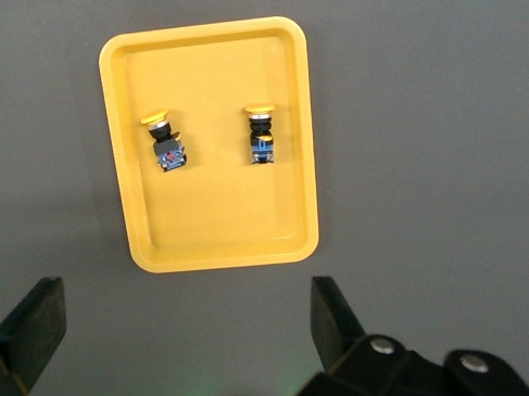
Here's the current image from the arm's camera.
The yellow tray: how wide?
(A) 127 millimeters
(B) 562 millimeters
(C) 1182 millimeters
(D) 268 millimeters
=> (D) 268 millimeters
